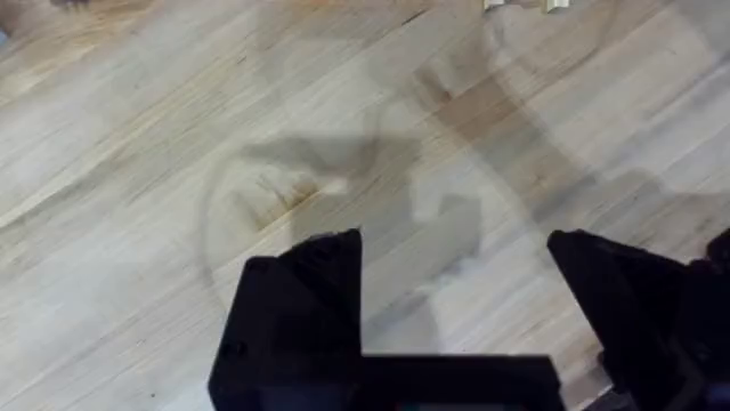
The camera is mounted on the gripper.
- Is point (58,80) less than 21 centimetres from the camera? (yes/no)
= No
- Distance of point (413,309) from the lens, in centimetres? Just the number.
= 43
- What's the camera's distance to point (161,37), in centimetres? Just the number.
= 40
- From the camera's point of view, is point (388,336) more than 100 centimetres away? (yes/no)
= No
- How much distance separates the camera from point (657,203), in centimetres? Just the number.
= 45
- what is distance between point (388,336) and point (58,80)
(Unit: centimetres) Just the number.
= 40
